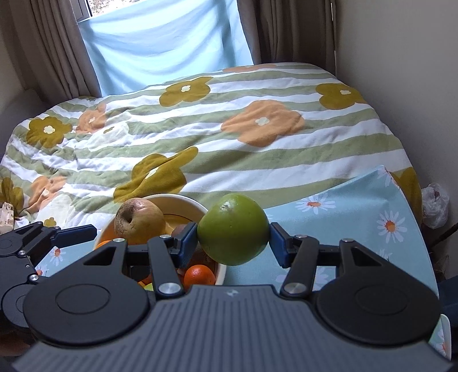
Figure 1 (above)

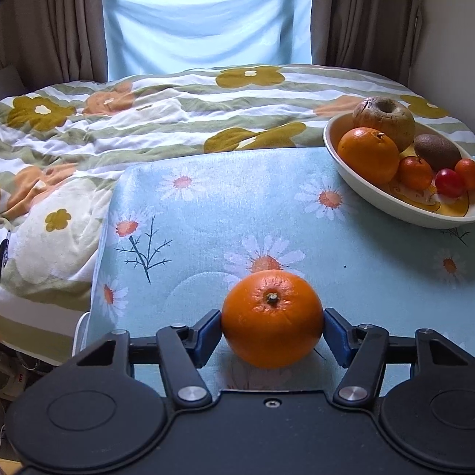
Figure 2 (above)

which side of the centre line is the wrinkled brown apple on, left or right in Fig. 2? right
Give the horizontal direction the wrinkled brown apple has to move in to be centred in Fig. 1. right
